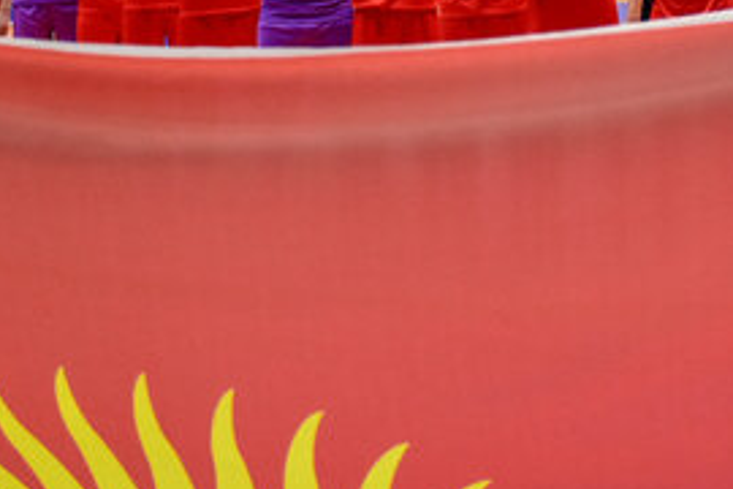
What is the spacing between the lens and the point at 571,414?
2.10m

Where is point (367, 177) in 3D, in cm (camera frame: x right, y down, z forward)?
(0, -9, 213)

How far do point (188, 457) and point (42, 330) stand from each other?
0.27 metres

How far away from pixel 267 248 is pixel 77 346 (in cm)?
31

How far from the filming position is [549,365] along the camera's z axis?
210 cm

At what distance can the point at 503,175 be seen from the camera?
2073 millimetres

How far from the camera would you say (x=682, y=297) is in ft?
6.70

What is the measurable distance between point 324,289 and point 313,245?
6cm

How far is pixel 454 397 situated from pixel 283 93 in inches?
17.8

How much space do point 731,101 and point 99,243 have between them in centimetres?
86

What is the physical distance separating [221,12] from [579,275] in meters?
5.96

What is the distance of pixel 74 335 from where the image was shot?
228cm

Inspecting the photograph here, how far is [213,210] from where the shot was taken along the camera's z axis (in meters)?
2.20

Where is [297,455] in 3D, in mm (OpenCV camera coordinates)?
(-91, 278, 2201)

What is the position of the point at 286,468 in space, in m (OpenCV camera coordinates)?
(-0.10, 0.30, 2.21)

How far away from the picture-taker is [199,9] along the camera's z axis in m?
7.86

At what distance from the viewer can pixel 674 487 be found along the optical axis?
6.84 ft

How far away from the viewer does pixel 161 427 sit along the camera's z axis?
2.25m
